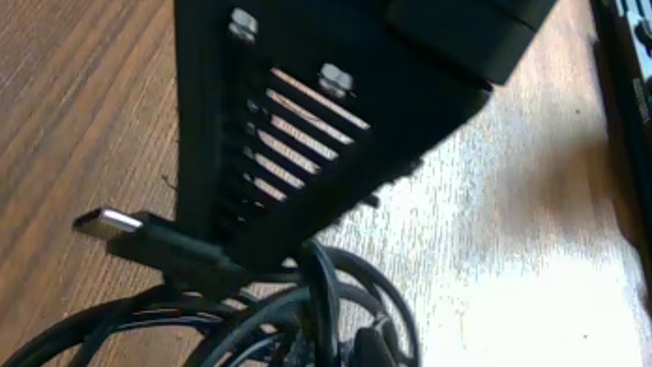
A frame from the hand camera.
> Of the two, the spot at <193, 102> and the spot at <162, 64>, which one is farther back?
The spot at <162, 64>
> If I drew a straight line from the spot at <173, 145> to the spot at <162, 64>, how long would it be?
4.6 cm
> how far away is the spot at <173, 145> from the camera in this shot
27.4 cm
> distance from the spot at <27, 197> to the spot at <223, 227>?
13.2 cm
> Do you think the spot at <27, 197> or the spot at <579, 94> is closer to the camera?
The spot at <27, 197>
